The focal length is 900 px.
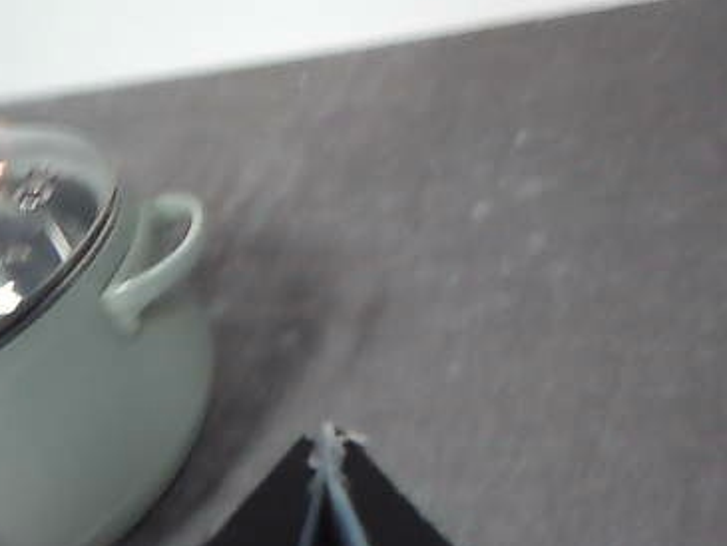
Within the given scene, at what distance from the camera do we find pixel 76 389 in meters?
0.36

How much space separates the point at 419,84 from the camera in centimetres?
70.6

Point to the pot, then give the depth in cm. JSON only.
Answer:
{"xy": [22, 427], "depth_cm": 34.3}

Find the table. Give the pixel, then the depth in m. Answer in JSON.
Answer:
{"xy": [640, 266], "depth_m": 0.472}

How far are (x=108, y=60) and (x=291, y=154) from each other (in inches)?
12.23

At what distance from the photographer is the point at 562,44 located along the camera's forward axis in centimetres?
69.3

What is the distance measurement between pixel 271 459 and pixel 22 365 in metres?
0.14

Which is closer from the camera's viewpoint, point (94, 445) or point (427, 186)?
point (94, 445)

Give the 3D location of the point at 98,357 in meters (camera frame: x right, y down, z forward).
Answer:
(-0.109, 0.035, 0.365)

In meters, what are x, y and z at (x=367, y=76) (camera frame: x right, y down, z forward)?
(0.003, -0.162, 0.745)

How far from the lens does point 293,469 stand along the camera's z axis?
114 millimetres

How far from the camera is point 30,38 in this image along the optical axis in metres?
0.89

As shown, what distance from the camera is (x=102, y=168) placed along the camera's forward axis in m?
0.41

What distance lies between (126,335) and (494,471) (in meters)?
0.17

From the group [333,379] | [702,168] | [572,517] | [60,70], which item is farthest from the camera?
[60,70]

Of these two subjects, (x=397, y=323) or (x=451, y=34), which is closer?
(x=397, y=323)

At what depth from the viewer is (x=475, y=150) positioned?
0.61 metres

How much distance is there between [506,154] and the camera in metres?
0.59

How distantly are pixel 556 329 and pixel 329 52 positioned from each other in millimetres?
439
